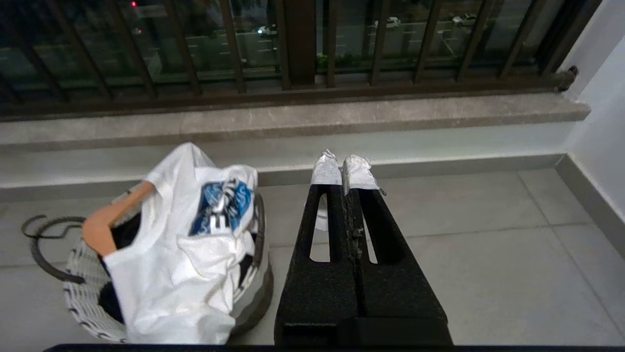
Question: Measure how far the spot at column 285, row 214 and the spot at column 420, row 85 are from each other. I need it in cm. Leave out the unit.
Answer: 56.0

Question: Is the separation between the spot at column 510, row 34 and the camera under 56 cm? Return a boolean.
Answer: False

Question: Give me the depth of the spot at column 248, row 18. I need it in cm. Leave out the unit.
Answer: 80.5

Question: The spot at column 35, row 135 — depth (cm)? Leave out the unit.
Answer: 88.7

